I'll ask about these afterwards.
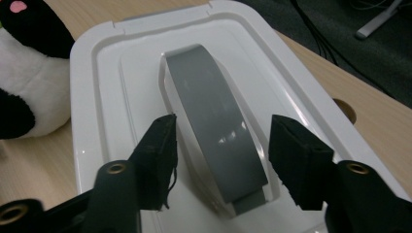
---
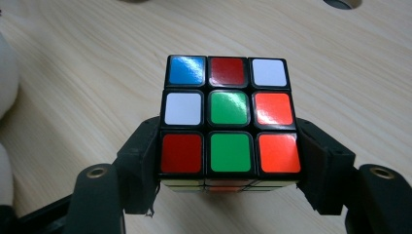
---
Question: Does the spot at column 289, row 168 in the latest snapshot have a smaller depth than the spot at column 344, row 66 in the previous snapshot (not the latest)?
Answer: Yes.

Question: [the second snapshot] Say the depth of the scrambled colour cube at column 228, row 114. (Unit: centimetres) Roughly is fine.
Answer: 8

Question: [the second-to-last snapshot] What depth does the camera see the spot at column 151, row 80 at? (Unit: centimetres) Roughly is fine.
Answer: 20

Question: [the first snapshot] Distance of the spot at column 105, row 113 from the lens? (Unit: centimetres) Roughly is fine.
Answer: 18

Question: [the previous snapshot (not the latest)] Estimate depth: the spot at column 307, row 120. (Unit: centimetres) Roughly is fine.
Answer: 18

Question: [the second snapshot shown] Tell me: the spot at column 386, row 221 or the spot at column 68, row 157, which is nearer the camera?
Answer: spot at column 386, row 221

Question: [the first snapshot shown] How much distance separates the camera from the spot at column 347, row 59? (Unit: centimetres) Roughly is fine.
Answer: 126

